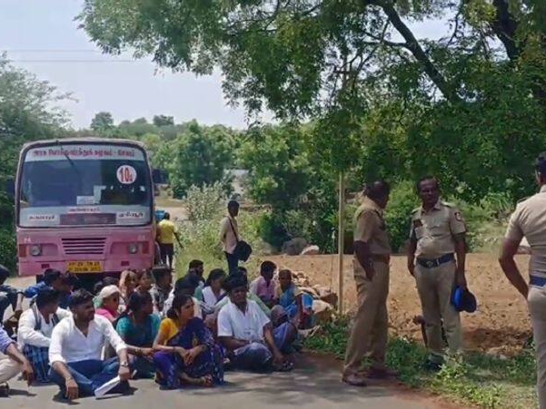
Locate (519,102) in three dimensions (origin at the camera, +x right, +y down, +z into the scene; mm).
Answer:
(2290, -946, 8244)

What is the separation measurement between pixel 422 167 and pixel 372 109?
108 centimetres

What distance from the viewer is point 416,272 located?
8354mm

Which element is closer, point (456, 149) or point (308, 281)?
point (456, 149)

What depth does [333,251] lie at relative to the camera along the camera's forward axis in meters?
23.9

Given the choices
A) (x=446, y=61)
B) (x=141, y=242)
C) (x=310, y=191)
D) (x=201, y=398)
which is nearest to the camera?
(x=201, y=398)

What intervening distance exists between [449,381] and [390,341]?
6.54ft

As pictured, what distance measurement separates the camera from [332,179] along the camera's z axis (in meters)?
11.4

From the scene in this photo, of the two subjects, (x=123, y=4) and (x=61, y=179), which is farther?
(x=61, y=179)

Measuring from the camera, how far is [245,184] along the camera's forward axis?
30665 millimetres

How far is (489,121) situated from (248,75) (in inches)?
128

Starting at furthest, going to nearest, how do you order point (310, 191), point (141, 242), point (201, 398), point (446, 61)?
point (310, 191) → point (141, 242) → point (446, 61) → point (201, 398)

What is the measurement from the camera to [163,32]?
33.9 ft

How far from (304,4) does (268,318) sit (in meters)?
3.57

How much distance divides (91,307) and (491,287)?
950 cm

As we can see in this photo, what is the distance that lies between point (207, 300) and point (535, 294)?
4973mm

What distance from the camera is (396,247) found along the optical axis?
23573mm

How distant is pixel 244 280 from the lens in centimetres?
877

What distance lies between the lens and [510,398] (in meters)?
7.09

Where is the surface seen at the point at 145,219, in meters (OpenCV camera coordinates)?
(-1.91, 0.22, 13.28)

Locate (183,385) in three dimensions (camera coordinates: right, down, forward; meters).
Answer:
(-0.82, 1.66, 8.06)

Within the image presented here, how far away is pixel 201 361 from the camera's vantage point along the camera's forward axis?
26.6 feet

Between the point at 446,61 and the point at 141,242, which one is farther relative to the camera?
the point at 141,242
